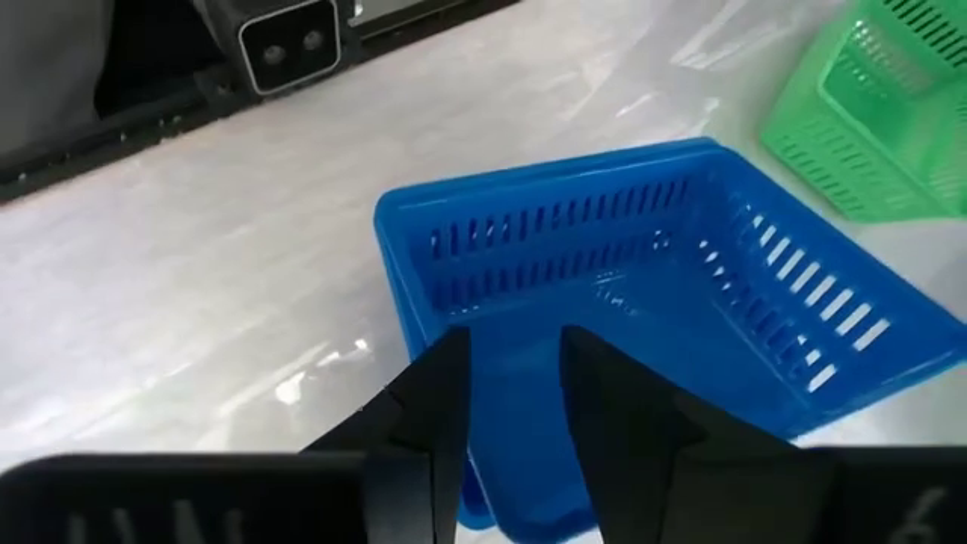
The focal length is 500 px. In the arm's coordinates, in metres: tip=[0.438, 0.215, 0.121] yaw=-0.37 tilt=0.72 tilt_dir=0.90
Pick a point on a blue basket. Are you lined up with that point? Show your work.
Blue basket: at (645, 244)
Going straight down, the gripper lands at: (439, 395)
Offset right in the picture ≈ 0.081 m
Offset up in the picture ≈ 0.062 m
Picture right, in the arm's axes = (cos(yaw), sin(yaw)) = (cos(-0.37), sin(-0.37)) = (0.932, -0.362)
Picture up, in the arm's axes = (-sin(yaw), cos(yaw)) = (0.362, 0.932)
Move = offset right × picture right + offset up × picture up = 0.081 × (0.932, -0.362) + 0.062 × (0.362, 0.932) = (0.098, 0.028) m
New position = tip + move = (0.438, 0.215) + (0.098, 0.028) = (0.536, 0.243) m
Distance to move = √(0.098² + 0.028²) = 0.102 m
Lined up (within 0.02 m)? 0.102 ≥ 0.02, so no
